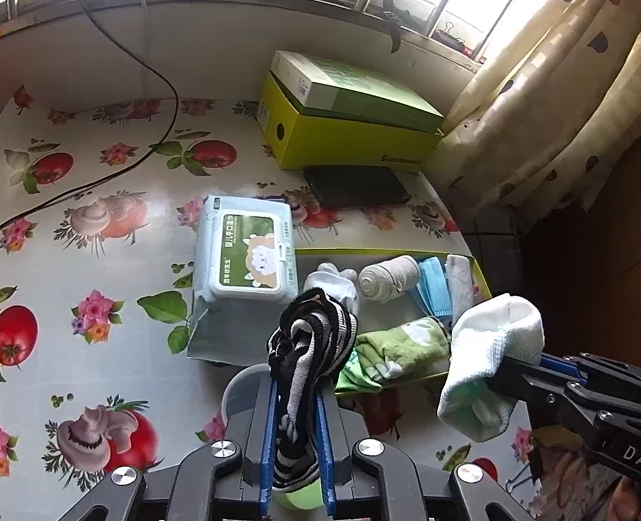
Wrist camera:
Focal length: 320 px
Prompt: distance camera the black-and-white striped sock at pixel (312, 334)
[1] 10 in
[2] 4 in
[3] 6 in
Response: [2]

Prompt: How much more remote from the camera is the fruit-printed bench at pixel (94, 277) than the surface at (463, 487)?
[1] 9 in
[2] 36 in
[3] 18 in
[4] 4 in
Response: [1]

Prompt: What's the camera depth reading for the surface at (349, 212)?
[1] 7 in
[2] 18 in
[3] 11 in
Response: [2]

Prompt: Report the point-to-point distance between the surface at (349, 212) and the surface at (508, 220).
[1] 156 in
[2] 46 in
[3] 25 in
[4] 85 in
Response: [3]

